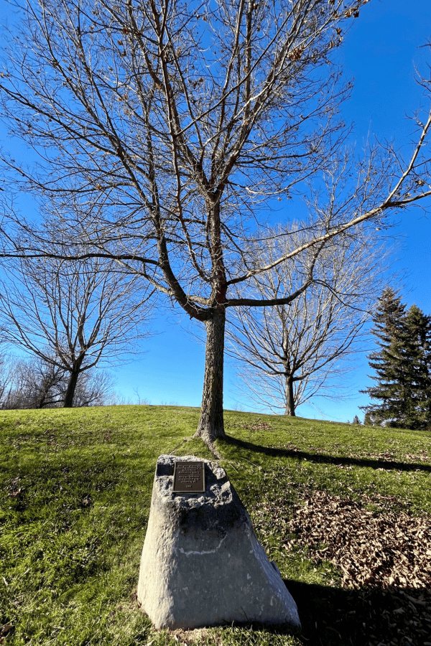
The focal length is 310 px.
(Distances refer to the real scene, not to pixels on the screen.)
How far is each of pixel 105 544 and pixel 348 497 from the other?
14.4ft

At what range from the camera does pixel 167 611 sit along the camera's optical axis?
2.96 meters

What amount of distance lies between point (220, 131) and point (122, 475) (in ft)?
21.2

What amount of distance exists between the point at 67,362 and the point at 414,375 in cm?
2351

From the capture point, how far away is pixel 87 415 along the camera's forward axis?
10492mm

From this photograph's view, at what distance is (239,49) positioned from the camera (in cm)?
521

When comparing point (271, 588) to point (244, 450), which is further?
point (244, 450)

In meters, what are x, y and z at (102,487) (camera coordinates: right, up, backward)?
(-2.06, -2.99, -5.59)

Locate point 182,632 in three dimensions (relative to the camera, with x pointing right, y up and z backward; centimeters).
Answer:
(-32, -293, -290)

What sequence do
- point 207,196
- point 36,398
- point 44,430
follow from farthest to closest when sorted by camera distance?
point 36,398, point 44,430, point 207,196

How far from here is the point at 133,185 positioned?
273 inches

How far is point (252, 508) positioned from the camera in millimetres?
5301

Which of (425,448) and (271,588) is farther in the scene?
(425,448)

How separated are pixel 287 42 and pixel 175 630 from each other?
7592 millimetres

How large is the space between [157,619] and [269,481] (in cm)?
355

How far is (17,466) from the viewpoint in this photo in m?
5.91

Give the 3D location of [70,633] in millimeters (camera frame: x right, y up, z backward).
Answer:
(-1429, -3053, -3016)

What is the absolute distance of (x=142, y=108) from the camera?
556 cm

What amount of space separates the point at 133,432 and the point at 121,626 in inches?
222

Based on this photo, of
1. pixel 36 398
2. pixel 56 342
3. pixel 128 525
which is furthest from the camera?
pixel 36 398

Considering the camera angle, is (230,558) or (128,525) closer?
(230,558)

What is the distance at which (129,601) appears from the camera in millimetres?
3418

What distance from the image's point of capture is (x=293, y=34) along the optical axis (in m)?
4.68
